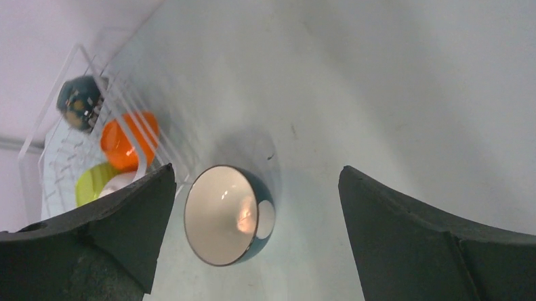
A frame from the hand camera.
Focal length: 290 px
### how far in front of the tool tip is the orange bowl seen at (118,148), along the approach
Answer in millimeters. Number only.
198

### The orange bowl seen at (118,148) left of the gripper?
yes

